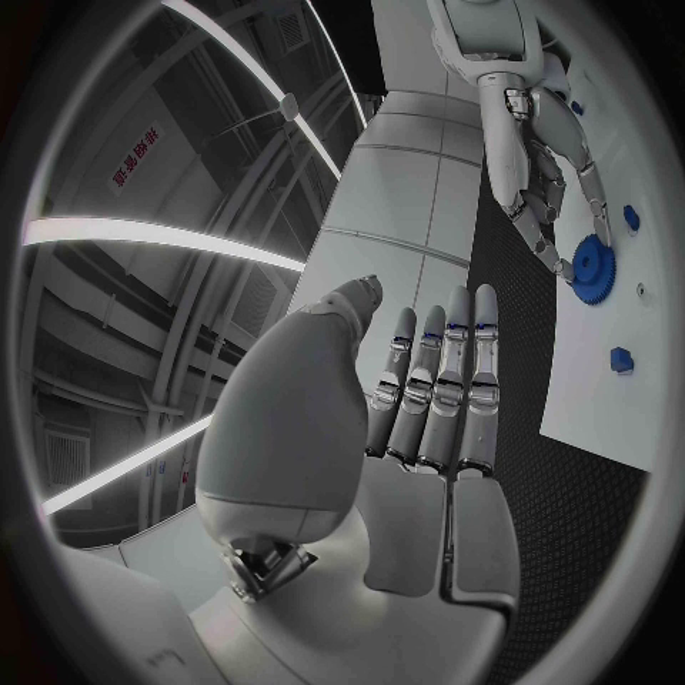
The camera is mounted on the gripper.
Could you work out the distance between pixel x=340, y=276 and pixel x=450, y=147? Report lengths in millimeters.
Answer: about 1444 millimeters
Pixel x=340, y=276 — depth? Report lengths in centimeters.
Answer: about 137.3 centimeters
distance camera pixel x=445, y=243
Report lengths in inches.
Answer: about 46.5 inches
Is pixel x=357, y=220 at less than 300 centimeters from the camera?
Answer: yep
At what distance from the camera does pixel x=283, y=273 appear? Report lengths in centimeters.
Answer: about 299.7 centimeters
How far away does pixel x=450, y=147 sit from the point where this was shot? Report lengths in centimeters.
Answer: about 127.8 centimeters
